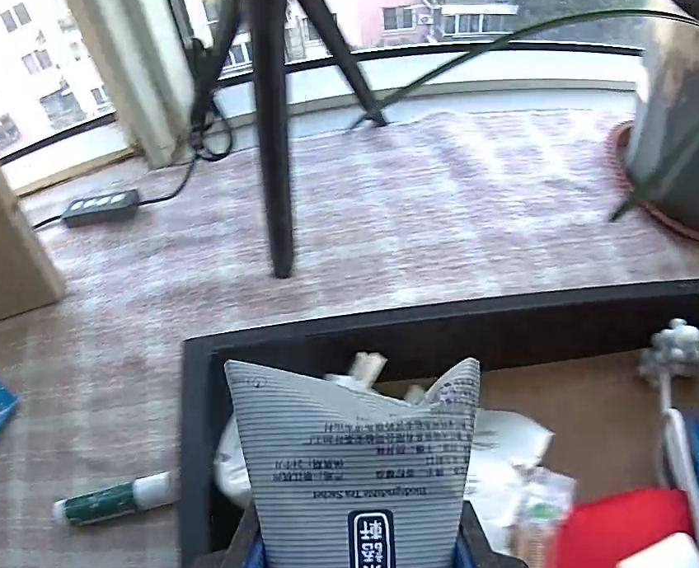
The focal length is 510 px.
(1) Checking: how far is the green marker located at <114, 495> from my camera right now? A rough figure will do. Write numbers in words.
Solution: twenty-one centimetres
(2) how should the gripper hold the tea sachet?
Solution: Grip it gently by the sides so the packet doesn't tear or crush what's inside.
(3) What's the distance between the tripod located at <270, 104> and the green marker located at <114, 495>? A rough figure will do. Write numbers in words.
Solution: twenty centimetres
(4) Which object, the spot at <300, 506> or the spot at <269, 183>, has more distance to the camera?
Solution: the spot at <269, 183>
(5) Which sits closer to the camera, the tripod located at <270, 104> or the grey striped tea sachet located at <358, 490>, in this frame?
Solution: the grey striped tea sachet
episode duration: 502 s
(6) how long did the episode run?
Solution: 502 s
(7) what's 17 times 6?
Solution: 102
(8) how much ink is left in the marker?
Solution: can't tell from the photo
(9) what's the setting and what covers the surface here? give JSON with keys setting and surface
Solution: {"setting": "indoors by a window", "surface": "checked cloth"}
